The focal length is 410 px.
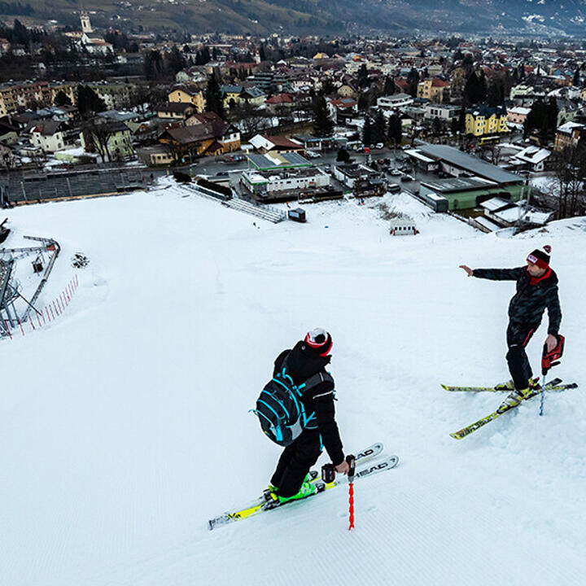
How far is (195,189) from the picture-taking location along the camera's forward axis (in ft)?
102

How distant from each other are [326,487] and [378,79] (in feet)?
286

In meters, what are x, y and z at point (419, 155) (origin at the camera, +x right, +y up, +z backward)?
(11.26, 12.27, -36.66)

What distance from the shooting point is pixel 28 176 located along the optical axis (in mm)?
36594

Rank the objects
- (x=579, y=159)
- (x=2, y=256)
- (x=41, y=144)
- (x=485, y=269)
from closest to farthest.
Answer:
(x=485, y=269), (x=2, y=256), (x=579, y=159), (x=41, y=144)

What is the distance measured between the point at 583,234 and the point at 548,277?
1251 cm

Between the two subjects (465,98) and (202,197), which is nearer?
(202,197)

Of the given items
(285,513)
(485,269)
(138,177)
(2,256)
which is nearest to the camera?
(285,513)

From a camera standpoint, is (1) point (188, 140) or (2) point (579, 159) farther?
(1) point (188, 140)

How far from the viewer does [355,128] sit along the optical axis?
173ft

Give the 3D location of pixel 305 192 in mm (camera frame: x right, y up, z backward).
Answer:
(929, 7406, -30359)

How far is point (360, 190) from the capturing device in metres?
30.0

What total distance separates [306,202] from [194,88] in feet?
153

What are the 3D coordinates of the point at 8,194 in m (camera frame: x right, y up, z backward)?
(-21.71, 7.55, -31.45)

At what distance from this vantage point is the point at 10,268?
13.9m

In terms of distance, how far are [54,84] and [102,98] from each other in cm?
1432

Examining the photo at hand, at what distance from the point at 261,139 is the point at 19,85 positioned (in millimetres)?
48396

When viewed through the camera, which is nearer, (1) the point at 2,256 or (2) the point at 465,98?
(1) the point at 2,256

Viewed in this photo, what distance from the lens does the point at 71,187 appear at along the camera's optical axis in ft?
108

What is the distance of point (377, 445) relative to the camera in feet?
16.3

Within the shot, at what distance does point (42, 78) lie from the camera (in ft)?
262

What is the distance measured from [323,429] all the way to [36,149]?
2052 inches

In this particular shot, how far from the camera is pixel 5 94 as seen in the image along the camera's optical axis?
59938 mm
